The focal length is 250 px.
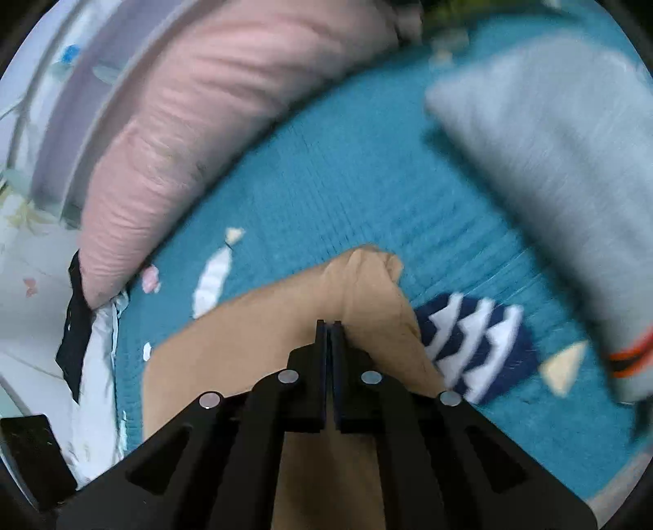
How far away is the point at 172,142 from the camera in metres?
0.34

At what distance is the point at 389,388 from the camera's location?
0.07 metres

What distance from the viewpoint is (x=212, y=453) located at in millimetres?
50

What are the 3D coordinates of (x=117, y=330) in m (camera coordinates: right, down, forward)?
(-0.586, 0.169, 0.522)

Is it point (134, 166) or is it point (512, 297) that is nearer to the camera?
point (512, 297)

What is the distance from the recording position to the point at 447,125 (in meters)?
0.17

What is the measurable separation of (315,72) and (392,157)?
0.738 ft

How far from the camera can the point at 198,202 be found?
0.46 m

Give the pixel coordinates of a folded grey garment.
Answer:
[562, 171]

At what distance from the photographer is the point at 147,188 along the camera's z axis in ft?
1.25

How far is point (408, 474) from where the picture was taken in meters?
0.04

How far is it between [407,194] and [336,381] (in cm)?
18.3

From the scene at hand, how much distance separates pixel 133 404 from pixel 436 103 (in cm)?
71.5

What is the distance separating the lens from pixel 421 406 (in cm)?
6.8

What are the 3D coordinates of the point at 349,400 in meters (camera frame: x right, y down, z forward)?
(0.008, 0.041, 0.071)

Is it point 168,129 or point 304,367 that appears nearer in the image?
point 304,367

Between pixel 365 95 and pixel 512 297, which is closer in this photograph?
pixel 512 297

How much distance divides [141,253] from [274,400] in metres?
0.58
